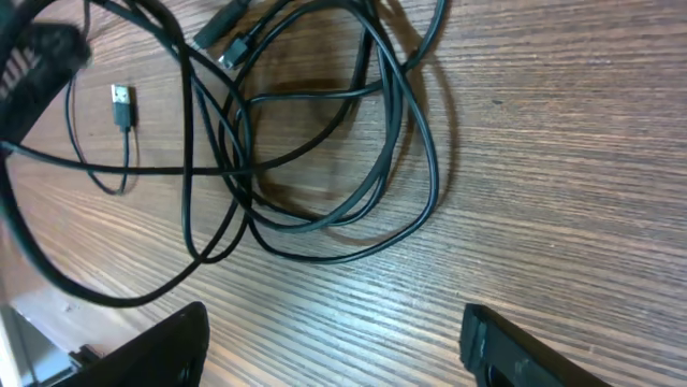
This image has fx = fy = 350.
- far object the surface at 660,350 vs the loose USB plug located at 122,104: The loose USB plug located at 122,104.
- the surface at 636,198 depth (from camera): 11 centimetres.
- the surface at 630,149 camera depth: 11 centimetres.
